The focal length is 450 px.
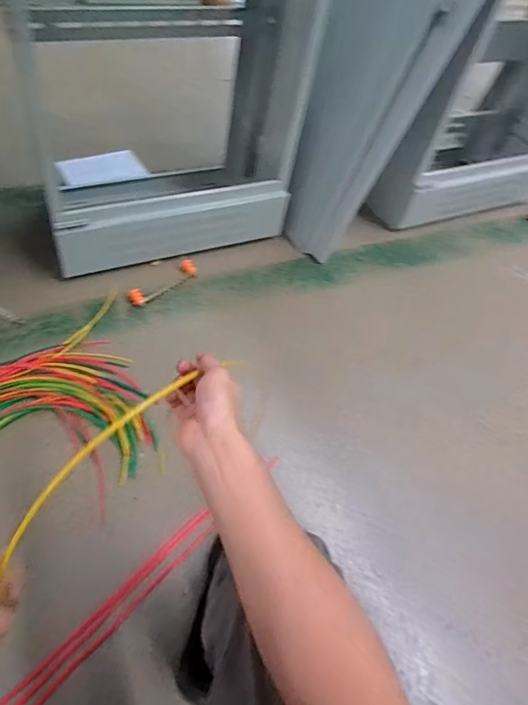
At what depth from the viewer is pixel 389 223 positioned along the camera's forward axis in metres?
1.655

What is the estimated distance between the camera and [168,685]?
2.607 ft

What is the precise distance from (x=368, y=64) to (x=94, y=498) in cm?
115.8

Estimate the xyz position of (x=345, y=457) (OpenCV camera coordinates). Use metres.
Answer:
(0.174, 0.223, 1.058)

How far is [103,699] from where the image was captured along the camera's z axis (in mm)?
758

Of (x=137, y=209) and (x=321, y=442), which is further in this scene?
(x=137, y=209)

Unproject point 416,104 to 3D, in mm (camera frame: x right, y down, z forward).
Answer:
(380, -626, 1107)

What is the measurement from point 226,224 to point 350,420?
680 mm

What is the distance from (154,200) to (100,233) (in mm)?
177

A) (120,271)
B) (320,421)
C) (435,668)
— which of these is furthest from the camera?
(120,271)

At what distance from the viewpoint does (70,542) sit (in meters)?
0.840

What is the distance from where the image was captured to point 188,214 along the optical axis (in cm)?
129.5

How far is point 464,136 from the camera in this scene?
199.7 centimetres

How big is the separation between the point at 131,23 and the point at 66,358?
0.813 meters

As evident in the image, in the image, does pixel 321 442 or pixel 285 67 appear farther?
pixel 285 67

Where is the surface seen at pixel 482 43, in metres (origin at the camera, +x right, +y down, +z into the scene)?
(0.564, -0.802, 1.136)

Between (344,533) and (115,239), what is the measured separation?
2.965ft

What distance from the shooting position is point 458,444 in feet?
3.650

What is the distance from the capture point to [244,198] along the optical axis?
4.388 ft

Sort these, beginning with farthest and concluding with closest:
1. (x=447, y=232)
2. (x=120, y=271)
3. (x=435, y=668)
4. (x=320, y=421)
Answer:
1. (x=447, y=232)
2. (x=120, y=271)
3. (x=320, y=421)
4. (x=435, y=668)

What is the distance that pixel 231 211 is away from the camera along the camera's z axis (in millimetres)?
1341

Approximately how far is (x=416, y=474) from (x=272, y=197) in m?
0.843

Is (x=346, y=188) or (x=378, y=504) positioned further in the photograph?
(x=346, y=188)
